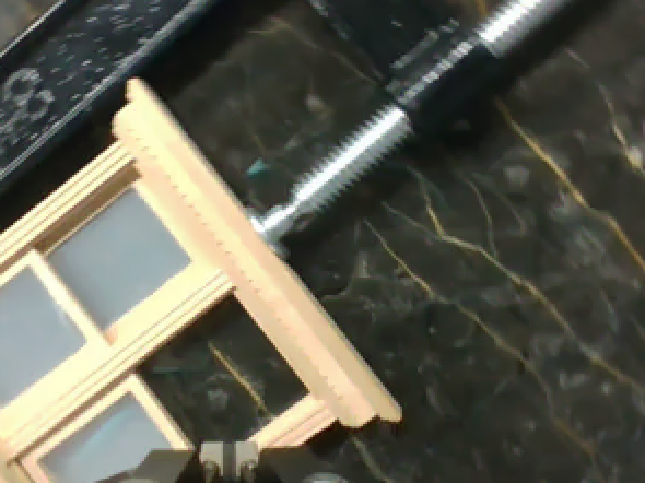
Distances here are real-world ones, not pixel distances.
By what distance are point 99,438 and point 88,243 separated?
0.254 ft

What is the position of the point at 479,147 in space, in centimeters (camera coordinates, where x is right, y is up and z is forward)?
(6.0, 3.6, 38.3)

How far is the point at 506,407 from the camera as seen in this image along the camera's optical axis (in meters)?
0.393

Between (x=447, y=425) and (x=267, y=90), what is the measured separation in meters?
0.148

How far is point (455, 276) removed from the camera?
0.389m

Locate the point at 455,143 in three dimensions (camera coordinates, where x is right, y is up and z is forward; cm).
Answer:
(5.1, 3.8, 38.3)

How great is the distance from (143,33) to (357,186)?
0.335 feet

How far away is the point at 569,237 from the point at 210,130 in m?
0.144

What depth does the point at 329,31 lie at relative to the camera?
380 mm

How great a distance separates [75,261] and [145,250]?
29 mm

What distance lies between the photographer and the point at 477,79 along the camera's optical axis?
357mm

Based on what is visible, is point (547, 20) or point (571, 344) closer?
point (547, 20)

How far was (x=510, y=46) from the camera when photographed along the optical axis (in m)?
0.361

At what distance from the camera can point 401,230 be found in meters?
0.388

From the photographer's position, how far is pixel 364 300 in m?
0.392

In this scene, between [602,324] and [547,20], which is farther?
[602,324]

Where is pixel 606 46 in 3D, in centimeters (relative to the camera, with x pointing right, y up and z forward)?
(10.6, 7.3, 37.7)

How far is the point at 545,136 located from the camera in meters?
0.382

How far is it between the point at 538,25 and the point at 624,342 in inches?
4.90

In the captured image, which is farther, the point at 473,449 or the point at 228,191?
the point at 473,449

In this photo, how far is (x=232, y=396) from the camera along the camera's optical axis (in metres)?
0.398
